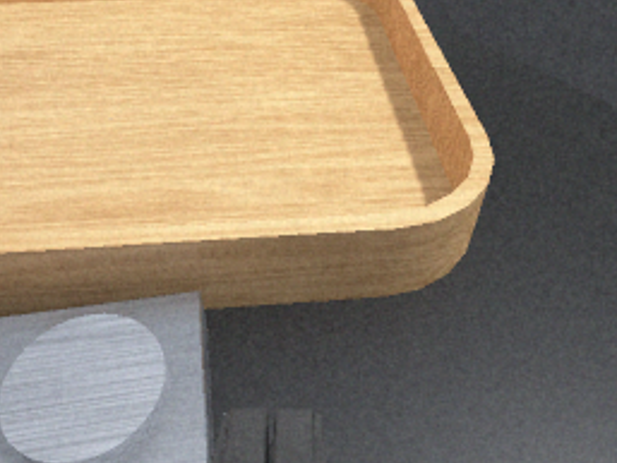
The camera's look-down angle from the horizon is 47°.
